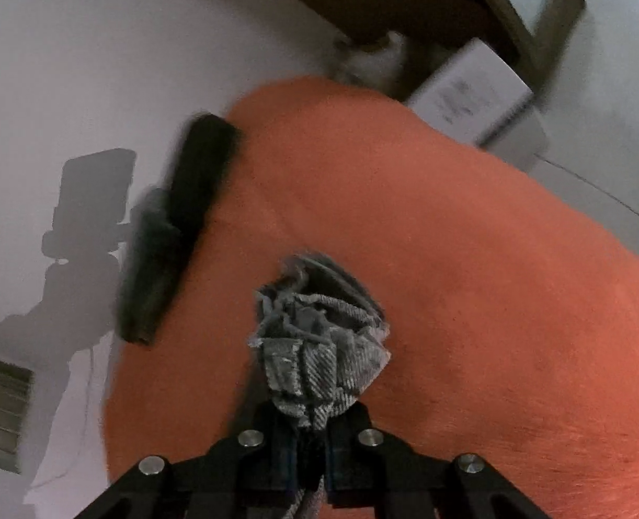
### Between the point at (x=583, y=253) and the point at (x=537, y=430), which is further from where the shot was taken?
Farther: the point at (x=583, y=253)

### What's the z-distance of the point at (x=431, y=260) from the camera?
I'd say 0.221m.

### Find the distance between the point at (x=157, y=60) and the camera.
It's roughly 0.800m from the lens.

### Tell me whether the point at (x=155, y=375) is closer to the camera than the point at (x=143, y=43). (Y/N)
Y

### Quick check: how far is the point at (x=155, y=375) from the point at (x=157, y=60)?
~0.943m

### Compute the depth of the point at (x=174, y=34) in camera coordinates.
Around 0.779m.

